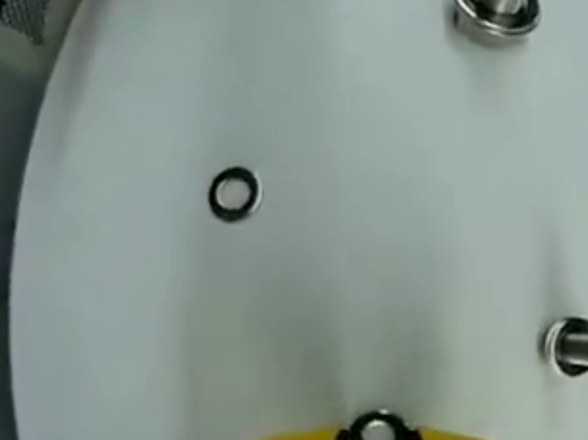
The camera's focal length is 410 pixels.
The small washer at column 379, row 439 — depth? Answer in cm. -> 11.4
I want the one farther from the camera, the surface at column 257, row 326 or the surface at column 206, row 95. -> surface at column 206, row 95
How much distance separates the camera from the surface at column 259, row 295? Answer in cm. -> 13.3
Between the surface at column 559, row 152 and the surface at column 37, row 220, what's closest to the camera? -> surface at column 559, row 152
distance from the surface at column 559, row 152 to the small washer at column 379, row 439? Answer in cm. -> 12.0
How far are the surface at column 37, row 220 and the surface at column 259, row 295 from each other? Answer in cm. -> 10.9
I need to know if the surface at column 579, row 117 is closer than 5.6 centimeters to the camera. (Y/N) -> N.
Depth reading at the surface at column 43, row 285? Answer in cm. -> 15.0
